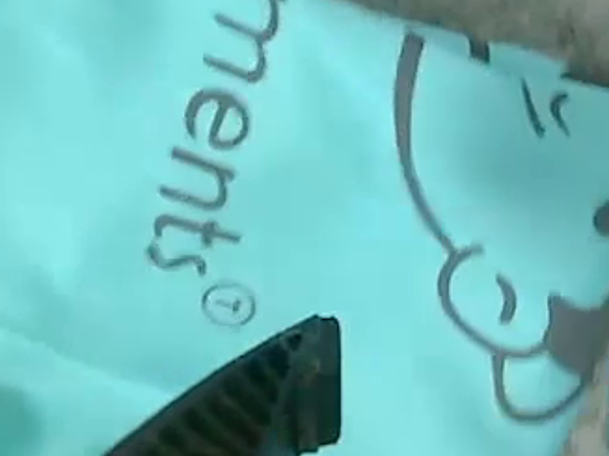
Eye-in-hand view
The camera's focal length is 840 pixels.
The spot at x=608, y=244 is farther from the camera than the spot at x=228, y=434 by 8.0 centimeters.
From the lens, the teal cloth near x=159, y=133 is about 19.1 centimeters away.
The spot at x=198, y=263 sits 20.1 centimeters from the camera.
